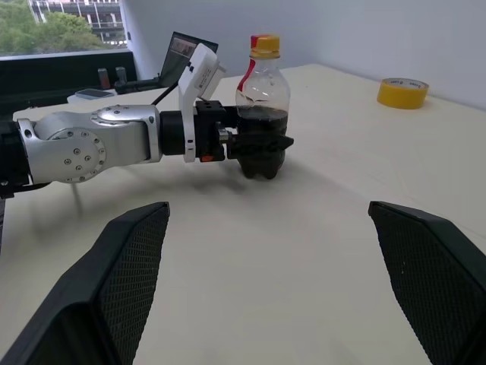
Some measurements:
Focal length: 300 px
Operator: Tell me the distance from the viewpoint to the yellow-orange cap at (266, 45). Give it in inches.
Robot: About 11.8 inches.
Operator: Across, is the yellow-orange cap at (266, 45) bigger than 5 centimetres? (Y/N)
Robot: N
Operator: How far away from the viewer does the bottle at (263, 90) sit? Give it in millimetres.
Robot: It's about 322 millimetres away.
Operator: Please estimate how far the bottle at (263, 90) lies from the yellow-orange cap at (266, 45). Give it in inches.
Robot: Around 1.8 inches.
